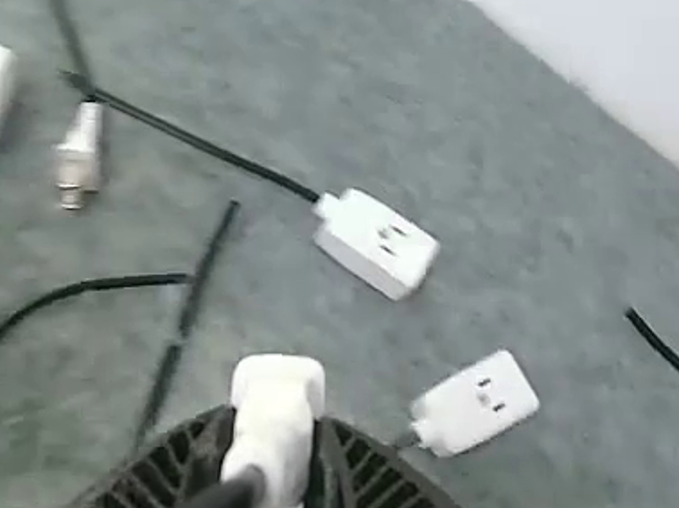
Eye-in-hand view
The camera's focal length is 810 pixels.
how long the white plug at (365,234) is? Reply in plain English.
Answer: In real life, the white plug at (365,234) is about 0.058 m long.
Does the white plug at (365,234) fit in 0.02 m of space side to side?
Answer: No
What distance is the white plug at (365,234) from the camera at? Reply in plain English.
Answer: In camera coordinates, the white plug at (365,234) has a depth of 0.361 m.
